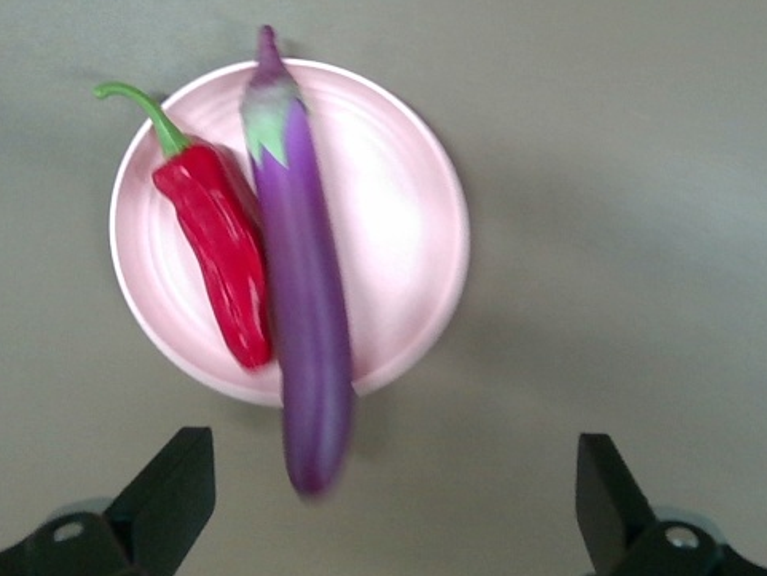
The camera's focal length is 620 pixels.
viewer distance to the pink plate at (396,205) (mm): 377
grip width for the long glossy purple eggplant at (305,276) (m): 0.036
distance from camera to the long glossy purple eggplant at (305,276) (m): 0.330
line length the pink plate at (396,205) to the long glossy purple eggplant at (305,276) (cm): 7.7
